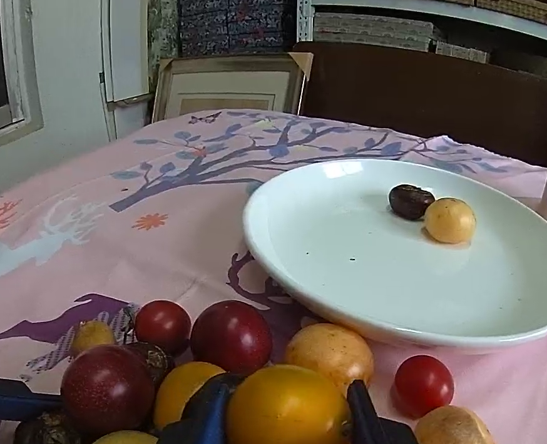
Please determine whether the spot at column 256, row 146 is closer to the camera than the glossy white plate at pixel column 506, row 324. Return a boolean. False
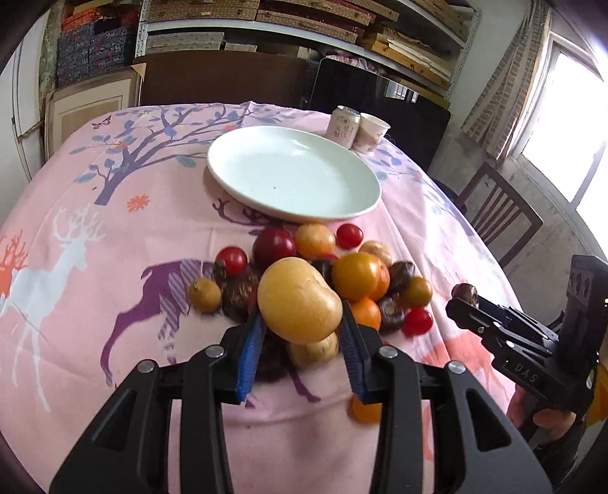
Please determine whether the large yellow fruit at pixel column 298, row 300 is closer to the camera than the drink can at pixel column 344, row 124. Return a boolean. True
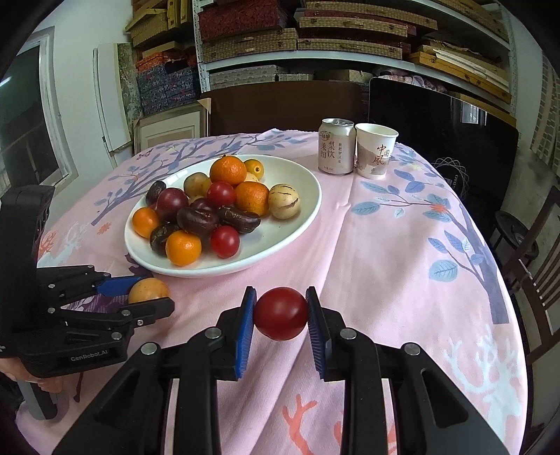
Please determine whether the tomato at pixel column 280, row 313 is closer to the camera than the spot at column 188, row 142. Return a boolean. True
